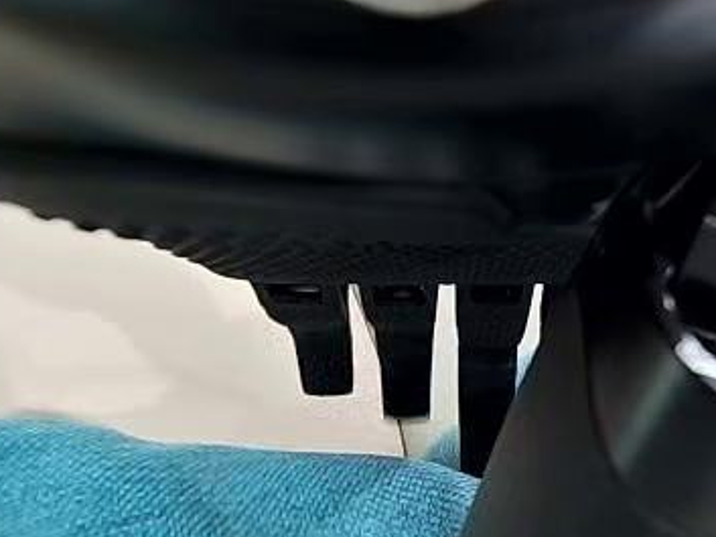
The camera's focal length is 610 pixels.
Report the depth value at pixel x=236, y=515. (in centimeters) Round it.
14
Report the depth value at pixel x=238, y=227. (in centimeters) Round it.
7
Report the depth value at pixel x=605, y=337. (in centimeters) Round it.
6
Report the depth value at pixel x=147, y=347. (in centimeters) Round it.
22
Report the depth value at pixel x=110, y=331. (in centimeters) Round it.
21
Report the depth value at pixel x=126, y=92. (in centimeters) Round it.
6
